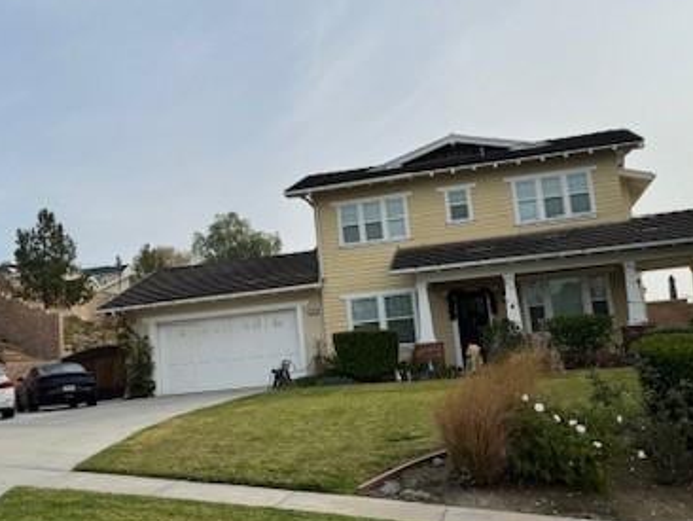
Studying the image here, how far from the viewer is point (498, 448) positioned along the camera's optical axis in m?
10.1

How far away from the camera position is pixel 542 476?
10034 mm

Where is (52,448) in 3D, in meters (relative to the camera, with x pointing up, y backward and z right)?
(-2.78, -12.98, -4.36)

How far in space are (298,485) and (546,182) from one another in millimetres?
18036

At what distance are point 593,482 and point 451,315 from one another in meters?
16.9

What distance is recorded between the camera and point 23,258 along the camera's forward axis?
143 ft

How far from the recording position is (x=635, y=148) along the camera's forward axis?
2543cm

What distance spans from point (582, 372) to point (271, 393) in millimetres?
7208

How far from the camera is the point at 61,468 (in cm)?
1107

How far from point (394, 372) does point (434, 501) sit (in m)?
14.1

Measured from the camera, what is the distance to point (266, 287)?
27344mm

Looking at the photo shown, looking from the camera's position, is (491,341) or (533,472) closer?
(533,472)

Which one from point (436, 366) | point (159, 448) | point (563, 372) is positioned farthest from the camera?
point (436, 366)

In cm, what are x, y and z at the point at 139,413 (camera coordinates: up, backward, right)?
(-322, -1850, -436)

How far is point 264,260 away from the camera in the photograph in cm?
3112

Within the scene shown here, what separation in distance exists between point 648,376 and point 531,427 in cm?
177

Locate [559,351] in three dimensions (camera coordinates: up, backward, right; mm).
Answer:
(-2190, -21833, 5124)

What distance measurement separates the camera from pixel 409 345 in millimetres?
26119

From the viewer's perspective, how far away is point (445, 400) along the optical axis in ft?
35.6

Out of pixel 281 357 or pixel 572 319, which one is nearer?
pixel 572 319

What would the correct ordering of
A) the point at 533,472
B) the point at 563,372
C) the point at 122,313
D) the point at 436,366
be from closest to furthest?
the point at 533,472
the point at 563,372
the point at 436,366
the point at 122,313

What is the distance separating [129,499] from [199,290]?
18.9 m

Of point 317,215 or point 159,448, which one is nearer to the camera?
point 159,448
